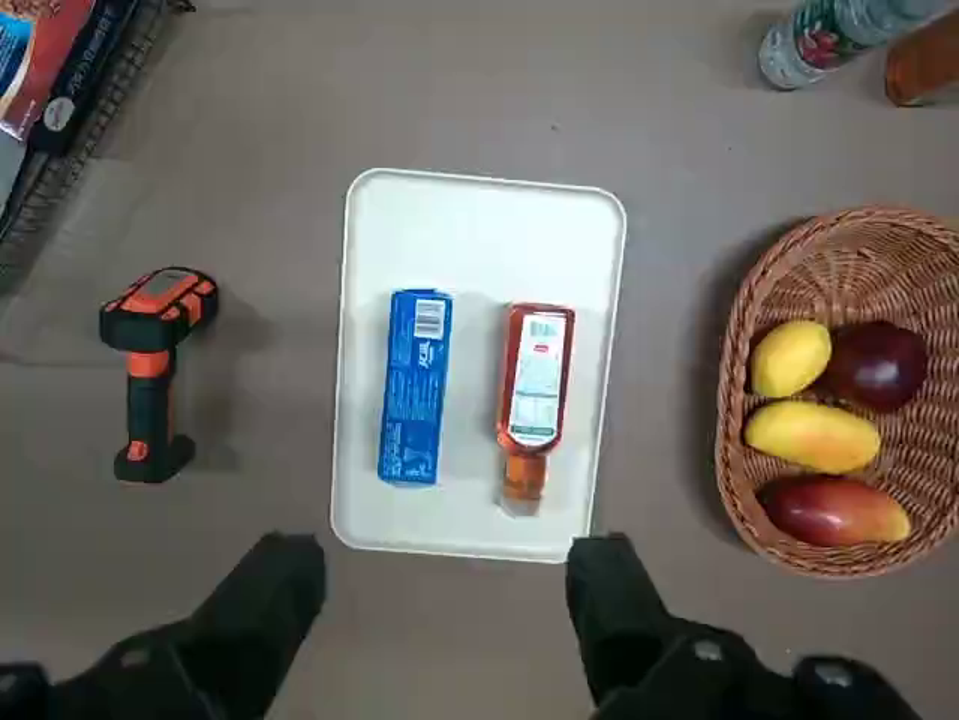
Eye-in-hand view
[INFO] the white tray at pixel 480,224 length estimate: 38.4 cm
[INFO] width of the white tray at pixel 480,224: 27.0 cm
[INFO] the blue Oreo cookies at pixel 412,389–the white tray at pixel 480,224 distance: 17.0 cm
